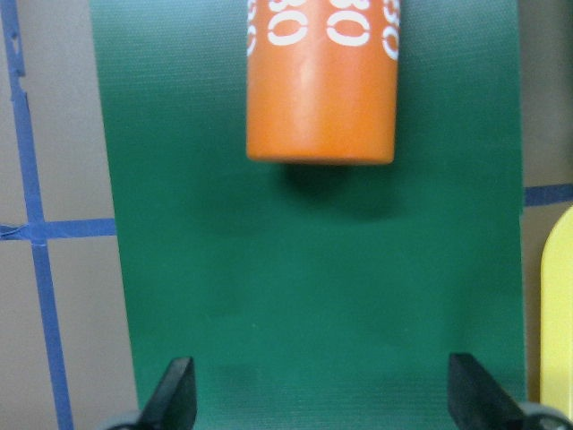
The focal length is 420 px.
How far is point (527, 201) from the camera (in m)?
0.21
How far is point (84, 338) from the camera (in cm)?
24.4
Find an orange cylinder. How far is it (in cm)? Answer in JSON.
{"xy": [323, 55], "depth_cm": 11.5}
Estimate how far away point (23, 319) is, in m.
0.25
